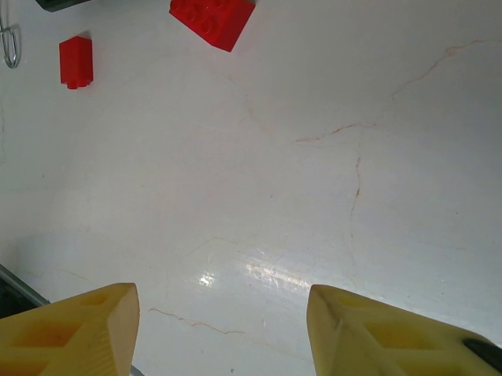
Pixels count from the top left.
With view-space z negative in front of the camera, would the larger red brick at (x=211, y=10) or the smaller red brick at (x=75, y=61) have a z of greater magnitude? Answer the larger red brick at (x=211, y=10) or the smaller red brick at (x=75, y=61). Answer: The smaller red brick
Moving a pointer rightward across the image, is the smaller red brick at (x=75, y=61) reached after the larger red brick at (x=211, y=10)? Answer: No
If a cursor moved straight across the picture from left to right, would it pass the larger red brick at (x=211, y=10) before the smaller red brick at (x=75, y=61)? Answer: No
